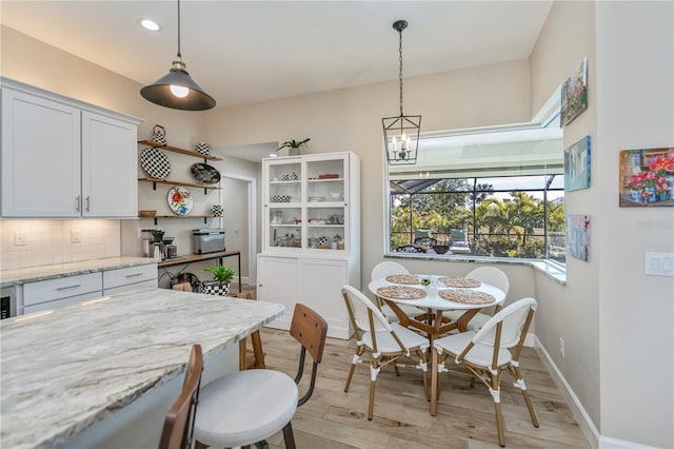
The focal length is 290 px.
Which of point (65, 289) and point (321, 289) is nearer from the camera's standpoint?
point (65, 289)

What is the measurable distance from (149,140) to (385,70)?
9.51ft

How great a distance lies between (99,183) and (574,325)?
4.20m

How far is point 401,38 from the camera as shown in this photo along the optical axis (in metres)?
2.75

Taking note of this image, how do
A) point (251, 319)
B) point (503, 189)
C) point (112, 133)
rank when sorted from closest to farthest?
point (251, 319)
point (112, 133)
point (503, 189)

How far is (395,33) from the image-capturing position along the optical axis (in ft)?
8.76

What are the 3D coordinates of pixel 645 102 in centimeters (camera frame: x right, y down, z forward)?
(165, -65, 158)

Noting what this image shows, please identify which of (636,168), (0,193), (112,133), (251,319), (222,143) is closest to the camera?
(251,319)

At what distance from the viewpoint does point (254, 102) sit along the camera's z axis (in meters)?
4.21

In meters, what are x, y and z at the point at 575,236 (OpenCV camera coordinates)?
(1.63, 0.08, 2.01)

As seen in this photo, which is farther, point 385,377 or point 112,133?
point 112,133

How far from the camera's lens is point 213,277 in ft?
14.2

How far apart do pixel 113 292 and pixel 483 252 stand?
395 centimetres

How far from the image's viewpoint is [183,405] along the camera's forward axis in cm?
66

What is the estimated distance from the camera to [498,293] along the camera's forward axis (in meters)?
2.41

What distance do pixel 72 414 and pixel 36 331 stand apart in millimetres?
740

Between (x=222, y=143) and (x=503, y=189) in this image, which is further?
(x=222, y=143)

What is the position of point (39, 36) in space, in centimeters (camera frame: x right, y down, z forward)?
(-270, -170, 267)

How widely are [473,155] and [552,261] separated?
61.1 inches

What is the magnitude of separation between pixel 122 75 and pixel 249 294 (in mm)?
2936

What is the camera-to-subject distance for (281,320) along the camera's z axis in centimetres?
358

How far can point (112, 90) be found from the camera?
3.31m

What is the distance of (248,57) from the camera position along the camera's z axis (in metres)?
3.07
